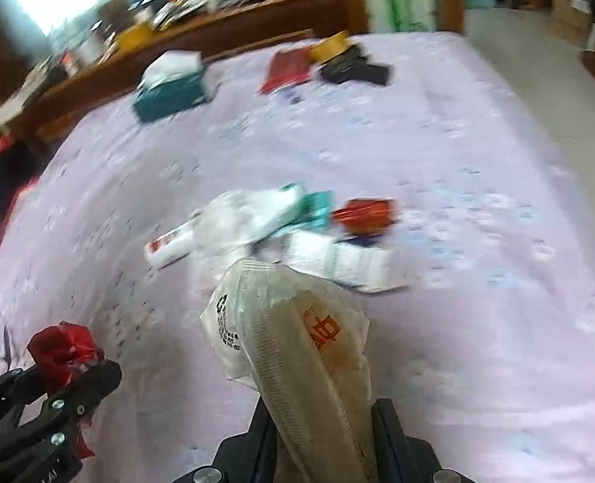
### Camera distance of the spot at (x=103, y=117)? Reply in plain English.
From the lens, the spot at (x=103, y=117) is about 740 millimeters away.

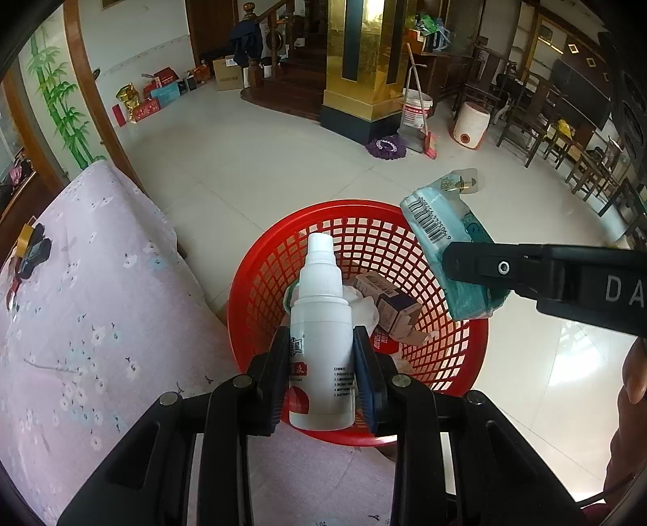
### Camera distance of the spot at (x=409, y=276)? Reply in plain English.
From the lens, the spot at (x=409, y=276) is about 257 millimeters away.

